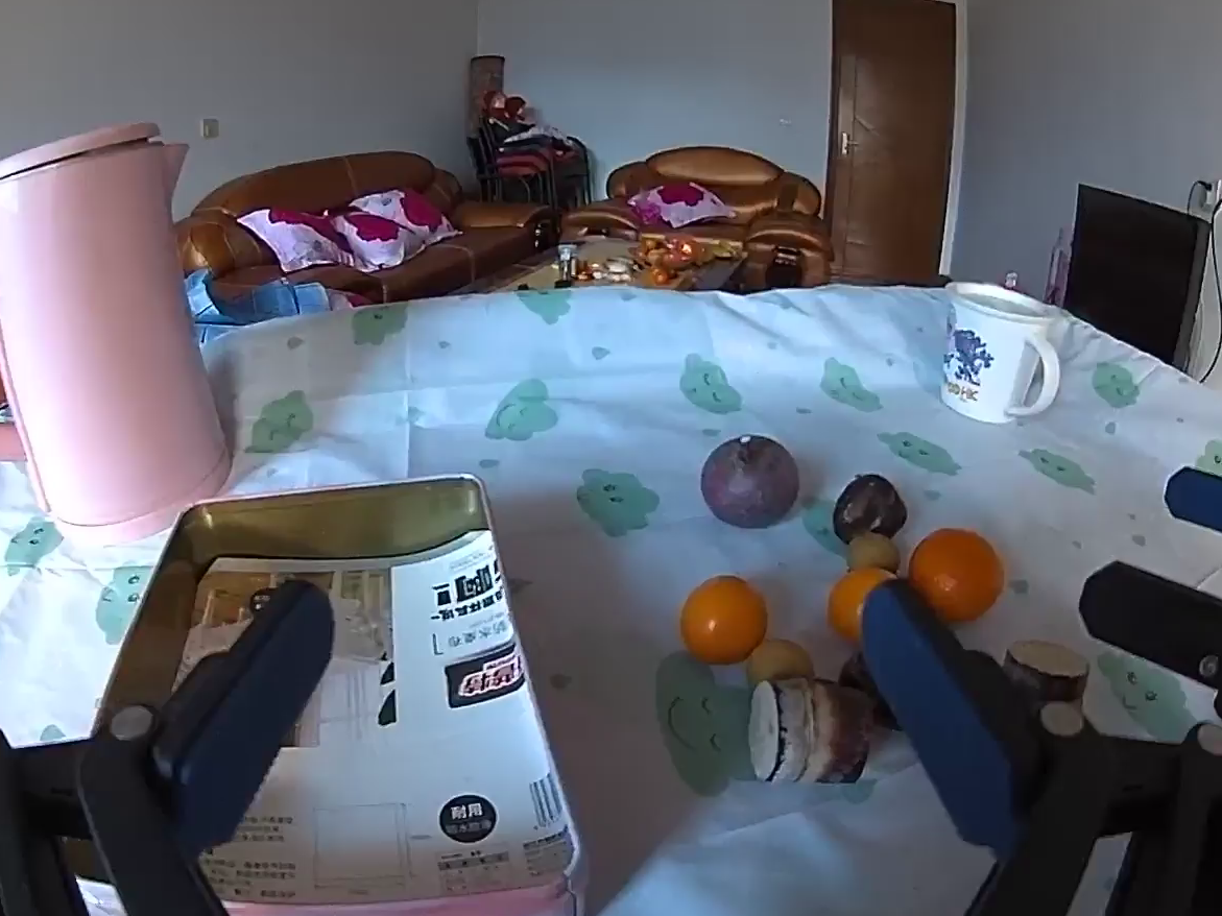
Edge to edge, how wide is the dark brown fruit located at (x=748, y=482)? No need to be exact. Answer: ~2 inches
At what distance from the camera does the pink kettle appear? No need to be exact. Answer: ~11 inches
